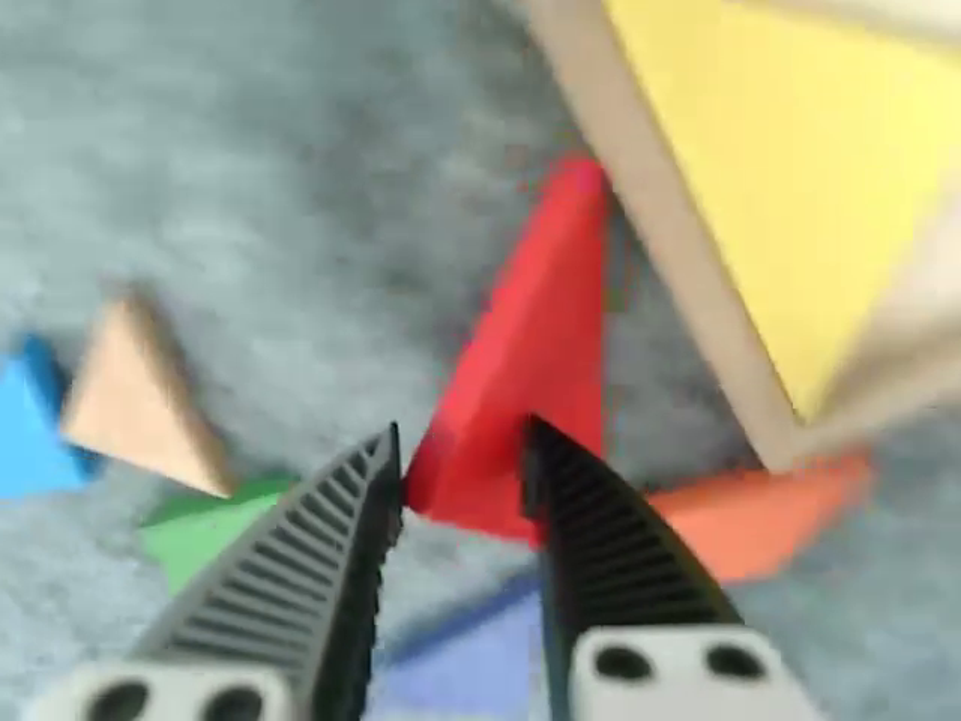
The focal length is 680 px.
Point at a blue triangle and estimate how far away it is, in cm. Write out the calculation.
Location: (38, 464)
Edges: (48, 347), (48, 490)
Size in pixels = 490 - 347 = 143 px
Physical size ≈ 3.0 cm
Depth = focal length · physical size / size in pixels = 680 · 3.0 / 143 = 14.3 cm
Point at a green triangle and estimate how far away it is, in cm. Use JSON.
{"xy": [188, 532], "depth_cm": 14.7}
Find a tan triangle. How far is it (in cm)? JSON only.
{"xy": [128, 412], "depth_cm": 13.0}
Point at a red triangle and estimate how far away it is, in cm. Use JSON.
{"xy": [532, 359], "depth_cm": 12.0}
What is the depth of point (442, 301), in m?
0.131
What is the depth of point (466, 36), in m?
0.110
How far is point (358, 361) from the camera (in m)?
0.136
